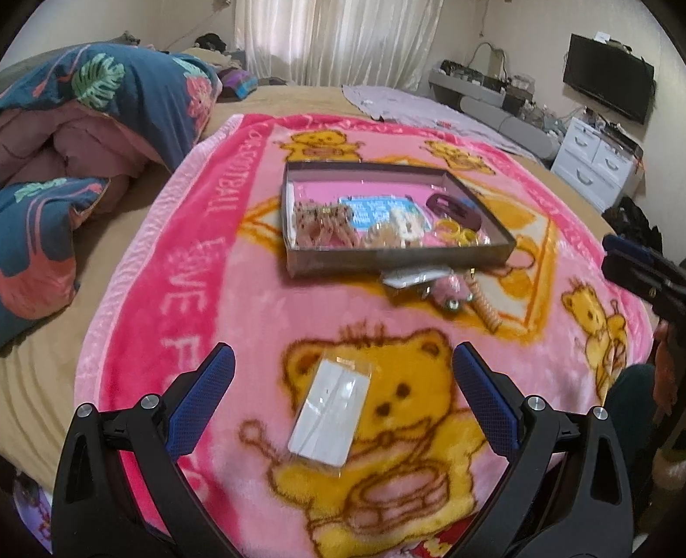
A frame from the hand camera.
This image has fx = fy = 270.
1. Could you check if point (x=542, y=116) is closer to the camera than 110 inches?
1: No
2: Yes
2
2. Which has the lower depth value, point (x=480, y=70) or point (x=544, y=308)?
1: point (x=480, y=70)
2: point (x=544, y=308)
2
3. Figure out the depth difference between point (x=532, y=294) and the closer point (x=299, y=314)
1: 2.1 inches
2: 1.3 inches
1
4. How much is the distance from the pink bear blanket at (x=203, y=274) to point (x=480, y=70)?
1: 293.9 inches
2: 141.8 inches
2
